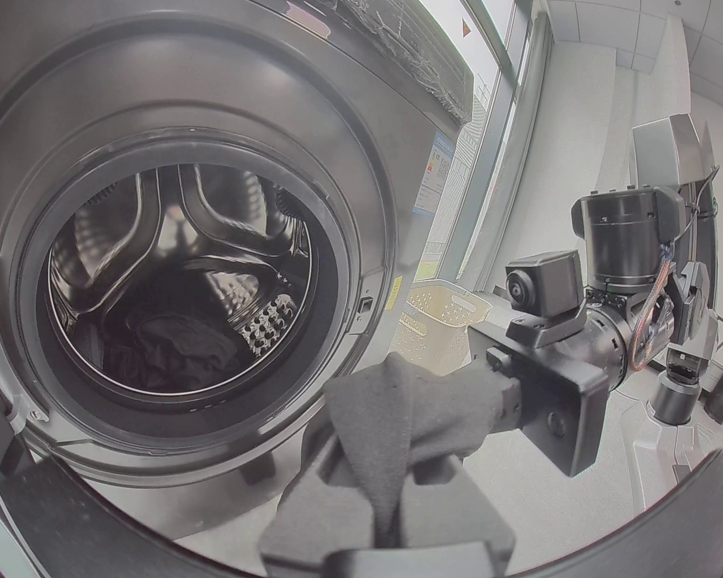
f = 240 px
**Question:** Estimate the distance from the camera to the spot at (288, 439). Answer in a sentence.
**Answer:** From where the picture was taken, the spot at (288, 439) is about 34.1 cm away.

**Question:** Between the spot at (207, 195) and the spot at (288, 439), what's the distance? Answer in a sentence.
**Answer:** In the real scene, the spot at (207, 195) and the spot at (288, 439) are separated by 42.2 cm, point to point.

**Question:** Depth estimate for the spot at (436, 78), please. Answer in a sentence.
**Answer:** Relative to the camera, the spot at (436, 78) sits at a depth of 20.0 cm.

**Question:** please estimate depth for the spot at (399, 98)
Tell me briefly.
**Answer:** The spot at (399, 98) is at a depth of 19.4 cm.

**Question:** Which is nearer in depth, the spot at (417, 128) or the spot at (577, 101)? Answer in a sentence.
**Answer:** When the spot at (417, 128) and the spot at (577, 101) are compared by distance to the camera, the closer is the spot at (417, 128).

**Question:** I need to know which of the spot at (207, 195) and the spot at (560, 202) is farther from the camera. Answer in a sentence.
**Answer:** Of the two, the spot at (207, 195) and the spot at (560, 202), the farther is the spot at (560, 202).

